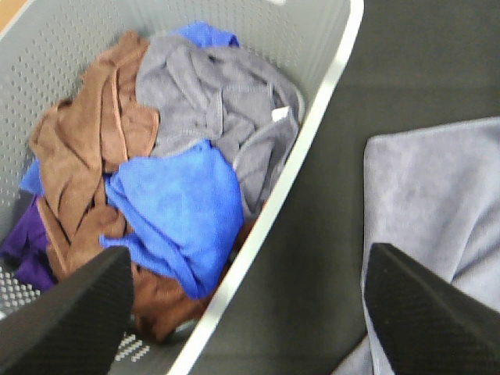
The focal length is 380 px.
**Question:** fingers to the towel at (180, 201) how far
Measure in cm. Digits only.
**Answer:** 27.4

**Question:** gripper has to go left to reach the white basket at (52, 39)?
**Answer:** yep

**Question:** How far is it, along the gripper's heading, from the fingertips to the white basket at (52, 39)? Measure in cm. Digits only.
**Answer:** 29.1

